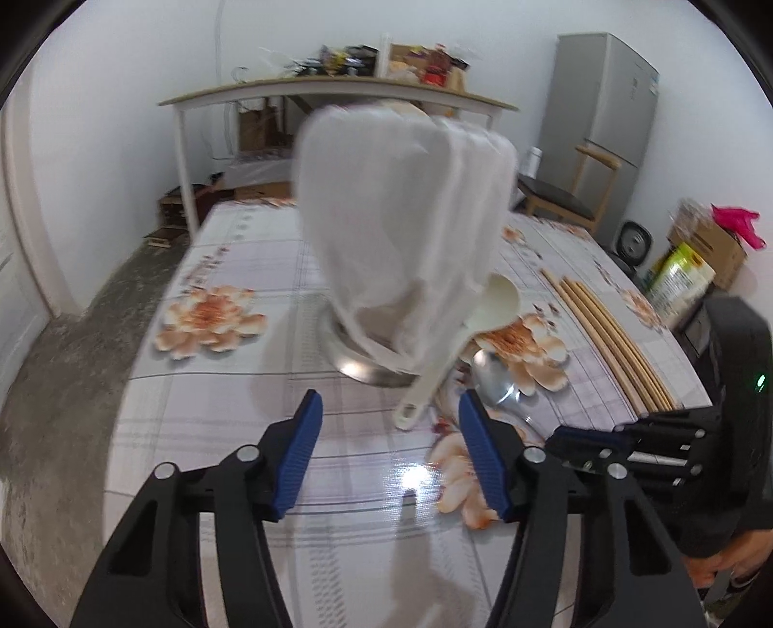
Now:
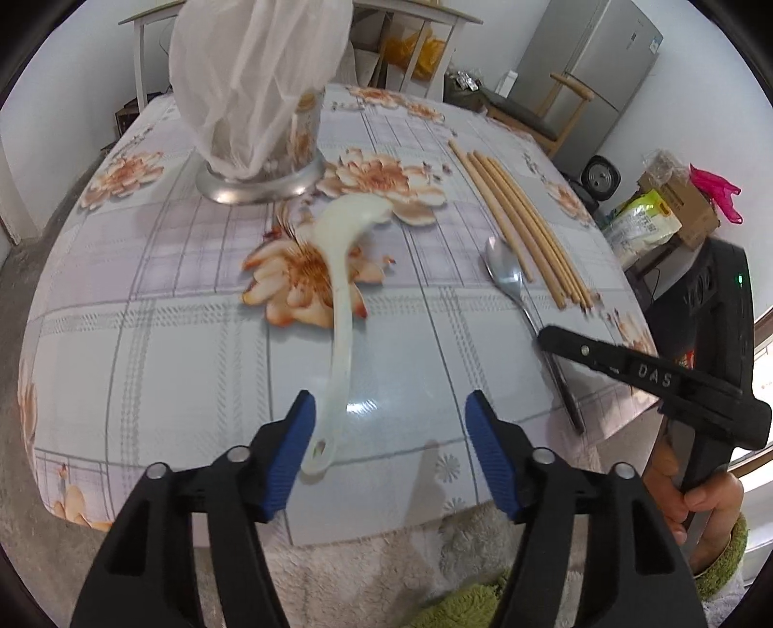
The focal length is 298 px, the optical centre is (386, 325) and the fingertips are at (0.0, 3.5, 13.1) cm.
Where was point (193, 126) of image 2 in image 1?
[337, 299]
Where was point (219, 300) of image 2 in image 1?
[411, 512]
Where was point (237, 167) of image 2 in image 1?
[402, 356]
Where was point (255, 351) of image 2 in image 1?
[465, 559]
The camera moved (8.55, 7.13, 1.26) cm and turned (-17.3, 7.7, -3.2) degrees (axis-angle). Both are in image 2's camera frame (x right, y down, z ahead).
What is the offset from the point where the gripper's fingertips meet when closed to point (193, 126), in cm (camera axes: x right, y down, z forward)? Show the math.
Match in image 1: (337, 299)
Lens distortion: too large to triangulate
Depth by eye: about 13.0 cm
Right of the camera: about -12.7 cm
Down from the camera: about -13.0 cm
Offset = (right, down, depth) - fingertips = (-12.7, -13.0, 13.0) - (0.0, 3.5, 13.1) = (-12.7, -16.5, -0.1) cm
If I closed now, would that point be between the fingertips? no
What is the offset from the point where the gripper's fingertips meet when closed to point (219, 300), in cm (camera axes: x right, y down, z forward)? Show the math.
Match in image 1: (411, 512)
Lens distortion: too large to triangulate
Depth by eye: about 15.3 cm
Right of the camera: about -9.7 cm
Down from the camera: about -1.5 cm
Offset = (right, down, depth) - fingertips = (-9.7, -1.5, 15.3) - (0.0, 3.5, 13.1) = (-9.7, -5.0, 2.2) cm
If I closed now, would that point be between the fingertips? no
